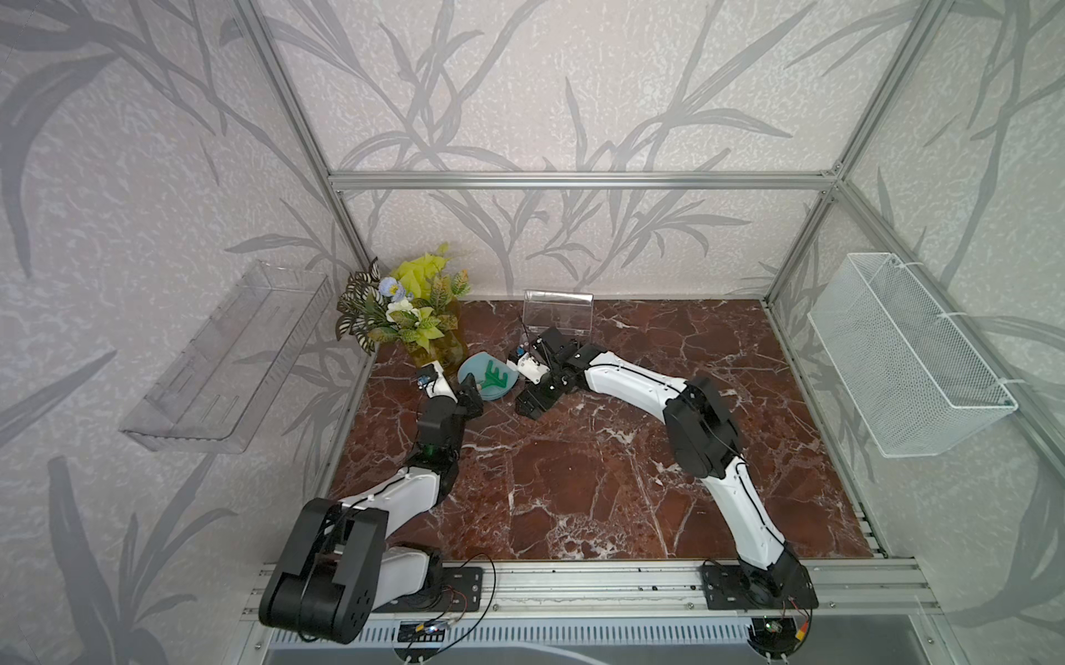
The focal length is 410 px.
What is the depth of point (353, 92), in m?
0.834
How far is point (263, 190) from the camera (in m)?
0.784
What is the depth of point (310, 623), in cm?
40.5
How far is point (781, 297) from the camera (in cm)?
123.2
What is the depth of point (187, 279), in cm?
62.7
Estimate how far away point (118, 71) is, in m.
0.529
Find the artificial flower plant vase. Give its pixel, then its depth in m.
(414, 304), 0.908 m
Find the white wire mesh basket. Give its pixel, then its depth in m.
(932, 398), 0.604 m
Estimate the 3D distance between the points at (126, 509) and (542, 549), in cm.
62.9
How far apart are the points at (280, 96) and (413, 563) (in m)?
0.893
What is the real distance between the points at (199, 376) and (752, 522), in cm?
89.3
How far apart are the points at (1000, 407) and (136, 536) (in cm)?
121.5
